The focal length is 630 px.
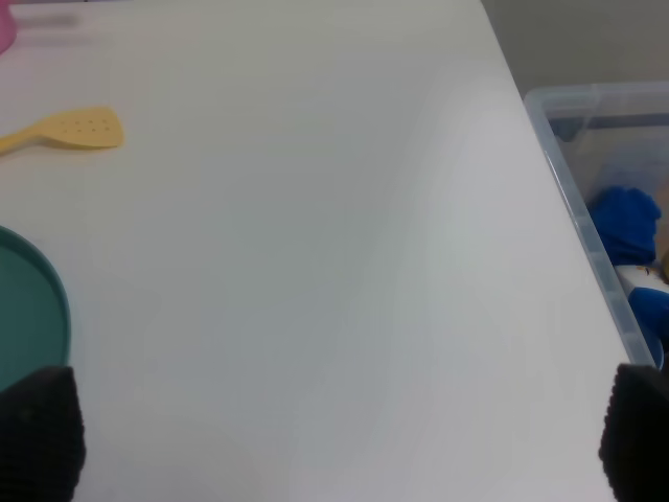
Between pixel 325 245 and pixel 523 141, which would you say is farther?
pixel 523 141

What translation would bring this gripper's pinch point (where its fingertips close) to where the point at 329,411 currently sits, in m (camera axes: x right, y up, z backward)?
(-0.007, -0.066, -0.263)

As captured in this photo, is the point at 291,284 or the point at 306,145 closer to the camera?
the point at 291,284

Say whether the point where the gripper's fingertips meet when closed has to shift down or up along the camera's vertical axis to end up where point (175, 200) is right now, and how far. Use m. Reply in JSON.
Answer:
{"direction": "up", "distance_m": 0.068}

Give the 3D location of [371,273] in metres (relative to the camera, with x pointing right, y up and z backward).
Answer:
(0.024, -0.015, -0.446)

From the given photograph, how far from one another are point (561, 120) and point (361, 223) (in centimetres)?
24.6

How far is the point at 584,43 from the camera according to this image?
0.718 meters

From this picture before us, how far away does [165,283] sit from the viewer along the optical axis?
17.06 inches

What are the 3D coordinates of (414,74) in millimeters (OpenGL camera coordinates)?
(71, 161, -583)

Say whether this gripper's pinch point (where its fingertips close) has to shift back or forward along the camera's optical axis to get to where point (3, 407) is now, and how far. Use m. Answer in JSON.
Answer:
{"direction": "back", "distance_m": 0.023}

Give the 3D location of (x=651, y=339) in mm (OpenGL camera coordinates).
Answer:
(301, -84, -615)

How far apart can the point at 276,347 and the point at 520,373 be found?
6.10 inches

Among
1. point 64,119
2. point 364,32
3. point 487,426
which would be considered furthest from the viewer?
point 364,32

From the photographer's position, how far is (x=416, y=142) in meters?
0.529

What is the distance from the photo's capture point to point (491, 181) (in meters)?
0.506

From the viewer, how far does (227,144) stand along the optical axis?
517mm

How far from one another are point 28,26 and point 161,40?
0.408ft

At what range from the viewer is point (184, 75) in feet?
1.861

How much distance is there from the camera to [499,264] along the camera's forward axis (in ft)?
1.496

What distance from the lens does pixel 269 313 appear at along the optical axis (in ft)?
1.386

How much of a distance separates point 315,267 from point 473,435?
0.501ft

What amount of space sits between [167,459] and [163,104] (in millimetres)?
307

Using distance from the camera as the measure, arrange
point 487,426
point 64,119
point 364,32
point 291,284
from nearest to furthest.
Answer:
1. point 487,426
2. point 291,284
3. point 64,119
4. point 364,32

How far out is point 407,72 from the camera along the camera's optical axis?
585mm

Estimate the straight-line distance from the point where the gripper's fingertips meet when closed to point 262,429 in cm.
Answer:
26.9

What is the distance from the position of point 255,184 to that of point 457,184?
6.22 inches

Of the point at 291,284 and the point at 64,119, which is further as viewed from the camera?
the point at 64,119
